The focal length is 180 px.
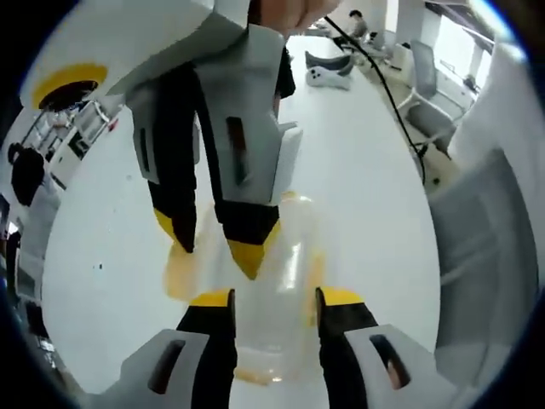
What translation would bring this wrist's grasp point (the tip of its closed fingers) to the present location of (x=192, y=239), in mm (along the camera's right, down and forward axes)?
(-62, -24, 2)

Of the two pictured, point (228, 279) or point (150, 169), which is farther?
point (228, 279)

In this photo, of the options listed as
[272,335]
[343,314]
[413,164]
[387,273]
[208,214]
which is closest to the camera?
[343,314]

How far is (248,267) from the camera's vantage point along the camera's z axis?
0.098 meters

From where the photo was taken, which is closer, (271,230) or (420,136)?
(271,230)

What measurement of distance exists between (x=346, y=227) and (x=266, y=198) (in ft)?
0.616

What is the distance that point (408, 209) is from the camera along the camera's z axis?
0.761 ft

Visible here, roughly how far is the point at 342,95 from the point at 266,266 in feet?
1.497

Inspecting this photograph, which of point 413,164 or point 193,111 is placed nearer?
point 193,111

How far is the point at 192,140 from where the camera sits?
0.093 meters

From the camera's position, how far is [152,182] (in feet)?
0.295

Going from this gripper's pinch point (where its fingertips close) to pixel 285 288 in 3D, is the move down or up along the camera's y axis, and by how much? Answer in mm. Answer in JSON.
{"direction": "down", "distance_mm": 47}

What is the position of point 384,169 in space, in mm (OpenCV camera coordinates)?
(187, -61, 271)

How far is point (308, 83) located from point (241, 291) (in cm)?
53.0

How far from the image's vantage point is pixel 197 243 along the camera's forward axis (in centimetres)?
23.0

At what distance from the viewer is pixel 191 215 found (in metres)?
0.116

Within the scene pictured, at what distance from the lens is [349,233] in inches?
8.77

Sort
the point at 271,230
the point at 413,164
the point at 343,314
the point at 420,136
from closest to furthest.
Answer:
the point at 343,314 < the point at 271,230 < the point at 413,164 < the point at 420,136

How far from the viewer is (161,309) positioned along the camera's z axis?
182mm

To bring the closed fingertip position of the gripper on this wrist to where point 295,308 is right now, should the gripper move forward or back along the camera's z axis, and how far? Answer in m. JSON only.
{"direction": "forward", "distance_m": 0.059}

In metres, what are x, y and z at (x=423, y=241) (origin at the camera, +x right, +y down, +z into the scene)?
(0.223, 0.056, 0.204)

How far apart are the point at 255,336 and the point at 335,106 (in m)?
0.470

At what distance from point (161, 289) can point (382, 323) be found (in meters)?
0.298

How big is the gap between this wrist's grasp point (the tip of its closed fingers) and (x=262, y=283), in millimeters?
89

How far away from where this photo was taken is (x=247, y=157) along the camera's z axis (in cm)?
6.1

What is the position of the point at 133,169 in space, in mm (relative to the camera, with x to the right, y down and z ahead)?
(-343, -85, 325)

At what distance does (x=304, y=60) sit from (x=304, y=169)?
643 millimetres
